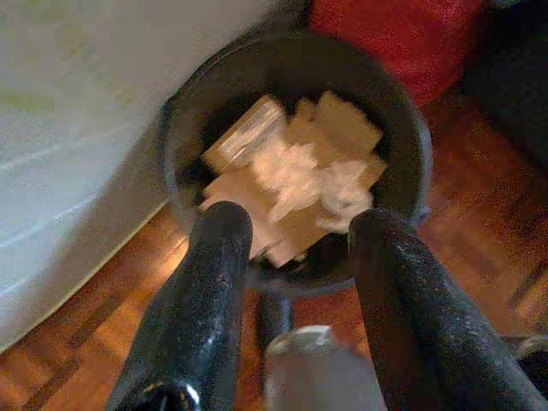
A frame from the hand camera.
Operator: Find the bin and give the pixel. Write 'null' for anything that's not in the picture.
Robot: (291, 145)
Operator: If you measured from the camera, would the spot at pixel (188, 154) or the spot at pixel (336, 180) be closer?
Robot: The spot at pixel (188, 154)
